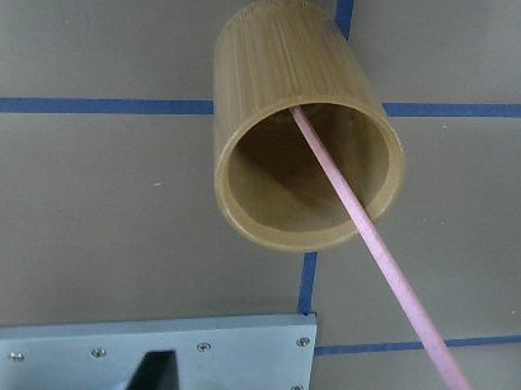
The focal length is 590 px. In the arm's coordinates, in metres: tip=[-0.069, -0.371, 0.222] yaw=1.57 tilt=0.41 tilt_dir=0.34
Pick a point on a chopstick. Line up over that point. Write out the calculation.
Chopstick: pixel (384, 261)
Going straight down, the gripper lands at: (289, 123)
Gap right in the picture ≈ 0.030 m
Gap up in the picture ≈ -0.033 m
Picture right, in the arm's axes = (cos(yaw), sin(yaw)) = (cos(1.57), sin(1.57)) = (0.001, 1.000)
Picture up, in the arm's axes = (-sin(yaw), cos(yaw)) = (-1.000, 0.001)
Move = gap right × picture right + gap up × picture up = 0.030 × (0.001, 1.000) + (-0.033) × (-1.000, 0.001) = (0.033, 0.030) m
Goal = tip + move = (-0.069, -0.371) + (0.033, 0.030) = (-0.036, -0.341) m
Length of the move = √(0.033² + 0.030²) = 0.045 m
Already lined up (within 0.02 m)? 0.045 ≥ 0.02, so no
